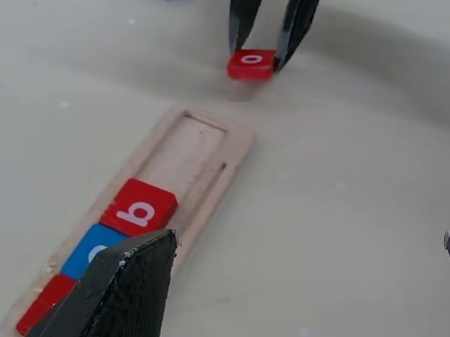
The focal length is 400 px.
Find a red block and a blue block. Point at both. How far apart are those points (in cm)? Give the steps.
Red block: at (142, 207), depth ≈ 20.5 cm
Blue block: at (100, 237), depth ≈ 19.5 cm
Difference in the image plane ≈ 2.3 cm
Depth difference = 20.5 − 19.5 = 1.0 cm
Straight-line distance = √(difference in the image plane² + depth difference²) = √(2.3² + 1.0²) = 2.5 cm
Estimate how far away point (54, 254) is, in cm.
19.0
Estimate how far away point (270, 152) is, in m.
0.24
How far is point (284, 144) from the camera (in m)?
0.25
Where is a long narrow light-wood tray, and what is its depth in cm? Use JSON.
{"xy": [191, 158], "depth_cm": 23.0}
